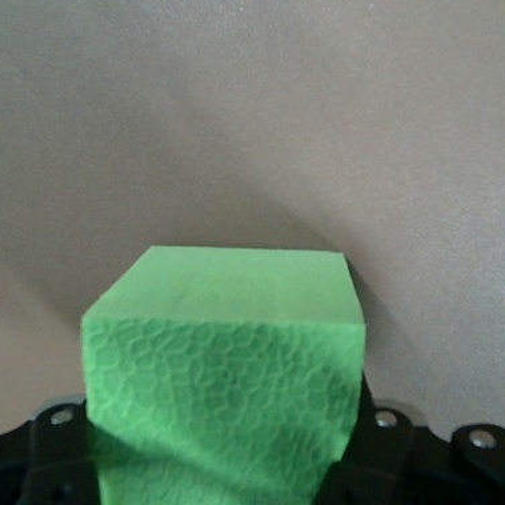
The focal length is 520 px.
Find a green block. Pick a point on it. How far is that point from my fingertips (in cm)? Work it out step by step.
Where the fingertips would meet: at (239, 386), depth ≈ 16.4 cm
Green block: at (221, 352), depth ≈ 10.6 cm
Ahead = object depth - fingertip depth = 10.6 - 16.4 = -5.8 cm
Right of the fingertips ≈ 0.0 cm
Down from the fingertips ≈ -2.9 cm
Total distance = sqrt(ahead^2 + right^2 + down^2) = sqrt((-5.8)^2 + 0.0^2 + (-2.9)^2) = 6.5 cm
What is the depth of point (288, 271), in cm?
13.9
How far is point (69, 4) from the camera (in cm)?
16.2
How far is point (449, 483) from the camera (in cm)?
10.2
